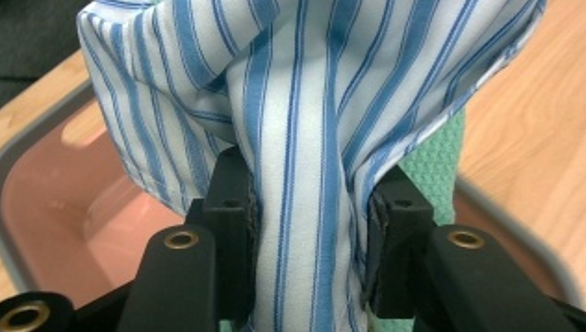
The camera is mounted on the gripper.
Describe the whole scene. A black gripper is closed around a blue-and-white striped cloth, which bunches up between its fingers. Behind it are a green textured cloth and a pinkish bin with a grey rim. The bin rests on a light wooden surface, and a dark area shows in the upper left corner.
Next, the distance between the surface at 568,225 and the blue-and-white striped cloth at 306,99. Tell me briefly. It comes to 24.8 cm.
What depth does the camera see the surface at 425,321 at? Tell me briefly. I'd estimate 7.8 cm.
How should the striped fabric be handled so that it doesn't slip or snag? Keep a firm, even pinch on the bunched fabric and lift it slowly, letting the loose folds hang clear of the bin's rim.
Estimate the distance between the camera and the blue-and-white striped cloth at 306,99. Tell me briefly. It's 8.5 cm away.
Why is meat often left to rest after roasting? Resting lets the juices settle back through the meat, so less runs out when it is carved.
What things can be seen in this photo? A striped cloth, a green textured cloth, a pinkish bin with a grey rim, a wooden surface and black gripper fingers are in view.
